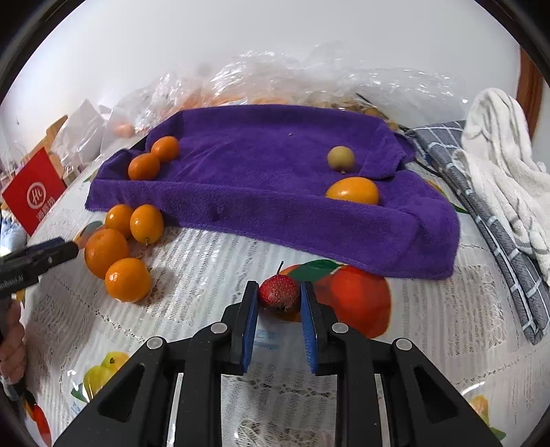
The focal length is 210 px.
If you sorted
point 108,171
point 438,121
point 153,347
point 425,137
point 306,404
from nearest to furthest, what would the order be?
point 153,347 → point 306,404 → point 108,171 → point 425,137 → point 438,121

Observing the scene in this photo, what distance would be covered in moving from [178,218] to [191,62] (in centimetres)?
40.9

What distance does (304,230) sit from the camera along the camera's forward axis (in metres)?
0.140

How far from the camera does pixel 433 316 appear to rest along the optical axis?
0.109 metres

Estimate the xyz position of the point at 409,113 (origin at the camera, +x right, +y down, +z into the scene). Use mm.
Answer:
(221, -204, 266)

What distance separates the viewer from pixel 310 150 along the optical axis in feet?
0.769

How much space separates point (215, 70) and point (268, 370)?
0.478 meters

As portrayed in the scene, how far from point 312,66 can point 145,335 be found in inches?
15.98

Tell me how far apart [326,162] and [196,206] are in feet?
0.466

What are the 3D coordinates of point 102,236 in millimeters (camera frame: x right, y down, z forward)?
(-139, 1, 124)

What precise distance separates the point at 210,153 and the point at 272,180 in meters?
0.097

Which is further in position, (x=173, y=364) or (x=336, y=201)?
(x=336, y=201)

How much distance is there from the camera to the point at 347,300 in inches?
4.87

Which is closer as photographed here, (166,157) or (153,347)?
(153,347)

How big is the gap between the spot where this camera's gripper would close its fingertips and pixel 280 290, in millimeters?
20

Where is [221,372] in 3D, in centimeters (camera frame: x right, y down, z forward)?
(-2.2, 5.3, 6.6)

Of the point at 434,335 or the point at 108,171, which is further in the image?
the point at 108,171

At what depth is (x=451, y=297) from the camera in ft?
0.375

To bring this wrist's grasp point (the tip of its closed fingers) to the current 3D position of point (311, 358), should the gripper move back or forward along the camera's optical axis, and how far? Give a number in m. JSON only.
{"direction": "back", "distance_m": 0.059}

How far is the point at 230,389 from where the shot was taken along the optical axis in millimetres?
91

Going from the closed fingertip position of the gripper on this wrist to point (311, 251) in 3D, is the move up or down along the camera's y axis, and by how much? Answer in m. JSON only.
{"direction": "up", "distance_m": 0.025}

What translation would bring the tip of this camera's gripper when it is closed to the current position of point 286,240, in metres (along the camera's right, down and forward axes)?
(0.004, -0.032, 0.020)

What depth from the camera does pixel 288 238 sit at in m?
0.147

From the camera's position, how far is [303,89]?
287 millimetres

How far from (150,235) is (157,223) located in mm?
12

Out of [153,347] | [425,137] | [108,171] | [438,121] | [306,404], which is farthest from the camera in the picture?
[438,121]

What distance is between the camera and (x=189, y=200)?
149 millimetres
